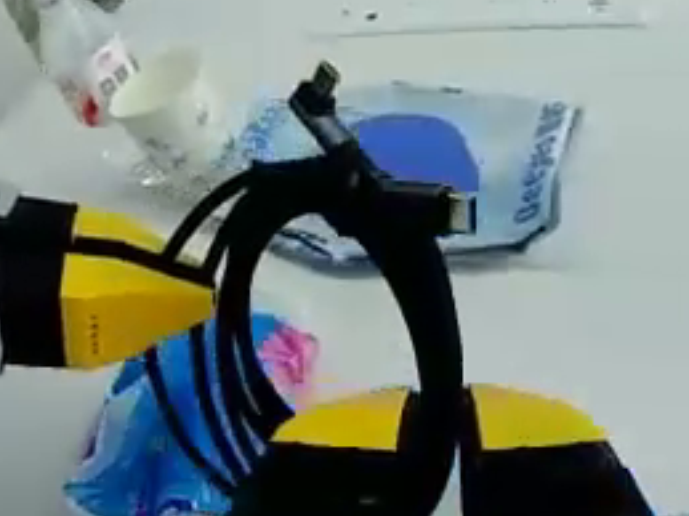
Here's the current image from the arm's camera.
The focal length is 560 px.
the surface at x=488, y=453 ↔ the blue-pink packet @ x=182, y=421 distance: 181 mm
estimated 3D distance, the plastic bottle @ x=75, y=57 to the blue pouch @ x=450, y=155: 259 mm
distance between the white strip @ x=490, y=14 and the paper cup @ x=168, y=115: 265 mm
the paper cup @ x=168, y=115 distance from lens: 326 mm
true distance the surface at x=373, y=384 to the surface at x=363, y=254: 70 mm
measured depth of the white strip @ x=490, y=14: 411 mm
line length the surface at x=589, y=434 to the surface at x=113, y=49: 375 mm
